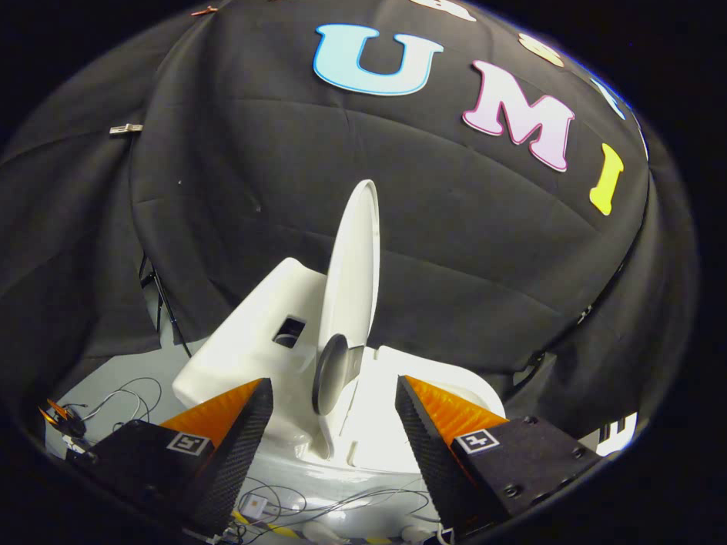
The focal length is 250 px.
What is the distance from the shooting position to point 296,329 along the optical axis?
375mm

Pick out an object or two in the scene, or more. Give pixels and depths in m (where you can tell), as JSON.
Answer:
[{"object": "pale floor", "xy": [107, 375]}, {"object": "small clip", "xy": [125, 129]}, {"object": "small square black-and-white marker tag", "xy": [189, 443], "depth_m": 0.051}, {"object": "white glossy plastic toilet", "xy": [239, 343], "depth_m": 0.299}]

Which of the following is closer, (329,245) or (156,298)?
(329,245)

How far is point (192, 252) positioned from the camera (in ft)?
2.487

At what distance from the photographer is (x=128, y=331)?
0.733 meters

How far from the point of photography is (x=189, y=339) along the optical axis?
38.06 inches

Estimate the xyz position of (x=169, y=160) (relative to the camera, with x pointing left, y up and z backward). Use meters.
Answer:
(0.586, 0.420, -0.539)

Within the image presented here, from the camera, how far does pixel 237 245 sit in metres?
0.739

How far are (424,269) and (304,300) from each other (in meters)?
0.436

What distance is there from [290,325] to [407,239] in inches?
17.97

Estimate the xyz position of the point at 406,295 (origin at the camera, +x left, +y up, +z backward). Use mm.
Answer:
(-141, -87, -817)

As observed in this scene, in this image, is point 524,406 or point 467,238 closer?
point 467,238

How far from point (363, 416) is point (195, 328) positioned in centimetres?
100.3

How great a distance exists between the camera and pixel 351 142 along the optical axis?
55.8 cm

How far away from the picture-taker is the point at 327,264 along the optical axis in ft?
2.504

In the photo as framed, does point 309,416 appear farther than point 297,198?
No

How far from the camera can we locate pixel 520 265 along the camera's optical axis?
0.722 meters

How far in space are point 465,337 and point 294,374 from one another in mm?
810
